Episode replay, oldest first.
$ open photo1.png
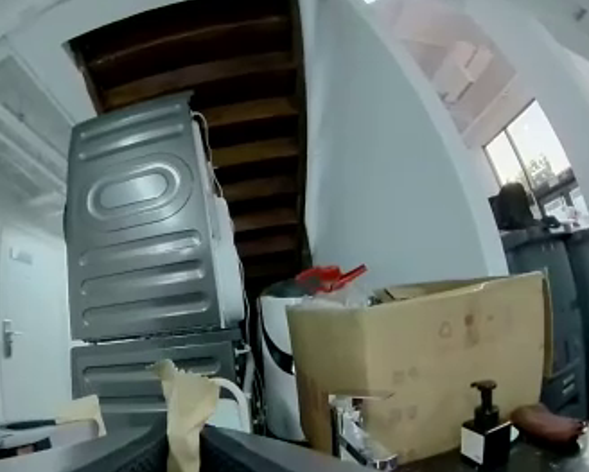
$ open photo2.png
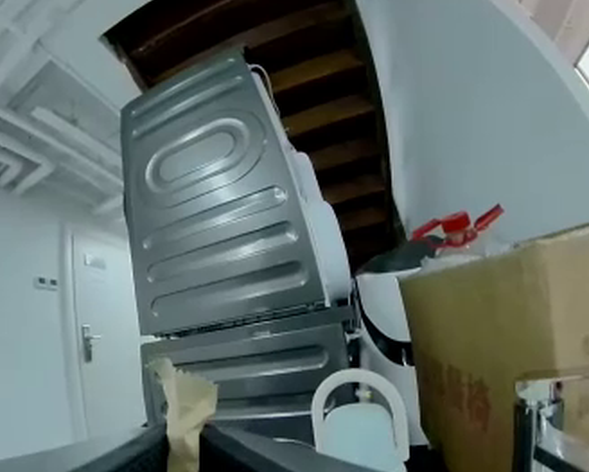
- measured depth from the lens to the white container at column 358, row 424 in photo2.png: 8.6 in
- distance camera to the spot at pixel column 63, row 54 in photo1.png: 39.4 in
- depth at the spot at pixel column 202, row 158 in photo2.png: 27.4 in
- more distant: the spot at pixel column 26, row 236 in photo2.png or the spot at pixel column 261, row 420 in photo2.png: The spot at pixel column 26, row 236 in photo2.png
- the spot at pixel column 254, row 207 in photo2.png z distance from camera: 25.1 in
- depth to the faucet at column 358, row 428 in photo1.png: 14.9 in
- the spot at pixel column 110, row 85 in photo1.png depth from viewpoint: 53.1 in
